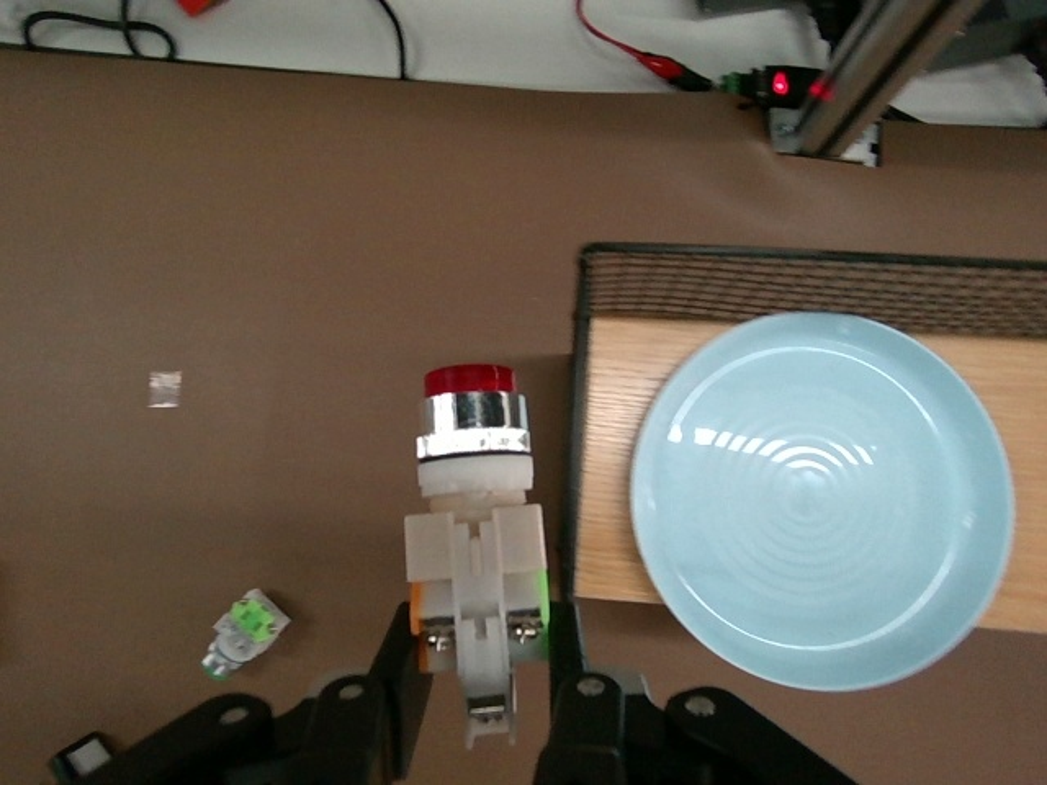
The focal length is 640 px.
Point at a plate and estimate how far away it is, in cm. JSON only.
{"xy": [823, 491], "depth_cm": 32.4}
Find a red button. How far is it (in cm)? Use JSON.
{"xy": [455, 376], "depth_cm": 14.9}
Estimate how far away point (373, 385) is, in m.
0.510
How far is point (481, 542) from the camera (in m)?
0.138
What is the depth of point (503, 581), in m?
0.138
